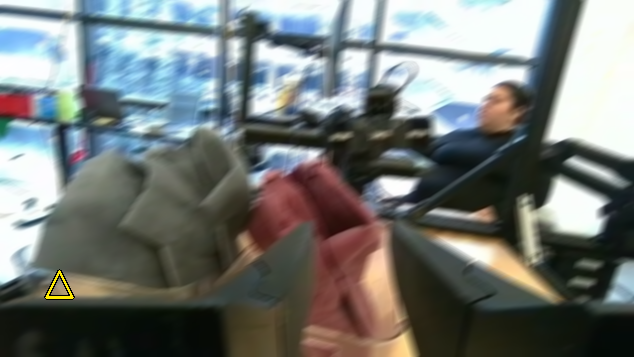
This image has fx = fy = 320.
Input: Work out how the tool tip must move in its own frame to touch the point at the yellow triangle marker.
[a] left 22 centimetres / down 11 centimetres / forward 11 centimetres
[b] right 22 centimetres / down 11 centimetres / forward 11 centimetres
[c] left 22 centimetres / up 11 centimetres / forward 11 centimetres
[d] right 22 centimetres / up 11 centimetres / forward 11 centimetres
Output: [a]
